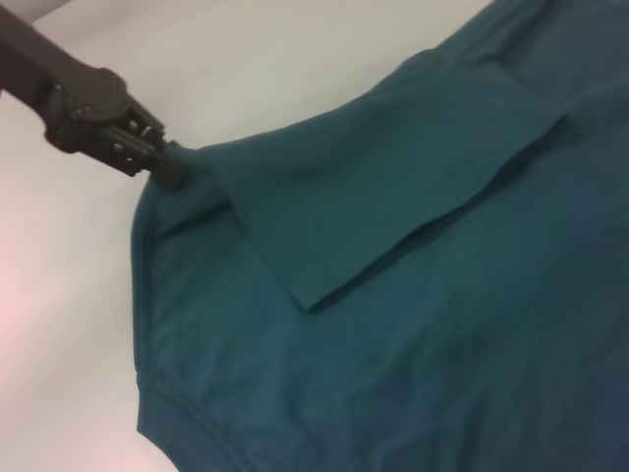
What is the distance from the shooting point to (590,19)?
41.2 centimetres

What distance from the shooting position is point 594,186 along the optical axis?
1.099 ft

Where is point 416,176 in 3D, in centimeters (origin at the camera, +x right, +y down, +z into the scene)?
(6.0, -3.8, 37.2)

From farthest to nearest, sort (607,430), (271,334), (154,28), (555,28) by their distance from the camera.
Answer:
1. (154,28)
2. (555,28)
3. (271,334)
4. (607,430)

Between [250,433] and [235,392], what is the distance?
0.081 ft

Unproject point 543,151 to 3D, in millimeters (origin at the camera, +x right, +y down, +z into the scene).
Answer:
(133, -51, 360)

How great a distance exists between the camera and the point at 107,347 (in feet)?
1.166

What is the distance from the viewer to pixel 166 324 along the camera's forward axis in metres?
0.350

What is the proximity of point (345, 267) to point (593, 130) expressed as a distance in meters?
0.171

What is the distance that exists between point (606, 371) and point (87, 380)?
0.901ft

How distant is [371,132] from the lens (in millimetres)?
403

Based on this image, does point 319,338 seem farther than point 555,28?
No

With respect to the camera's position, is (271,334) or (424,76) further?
(424,76)

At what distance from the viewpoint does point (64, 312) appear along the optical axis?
1.250 feet

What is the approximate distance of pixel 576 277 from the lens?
30.4 cm

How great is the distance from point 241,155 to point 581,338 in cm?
23.7

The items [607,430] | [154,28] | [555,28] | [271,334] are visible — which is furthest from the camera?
[154,28]

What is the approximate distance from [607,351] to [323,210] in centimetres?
17.6

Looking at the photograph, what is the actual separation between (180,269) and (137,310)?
0.035m

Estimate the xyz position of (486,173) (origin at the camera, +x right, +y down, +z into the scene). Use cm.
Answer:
(10.0, -3.8, 36.0)

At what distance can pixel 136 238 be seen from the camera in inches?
15.11

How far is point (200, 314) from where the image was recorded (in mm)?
350

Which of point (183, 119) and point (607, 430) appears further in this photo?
point (183, 119)
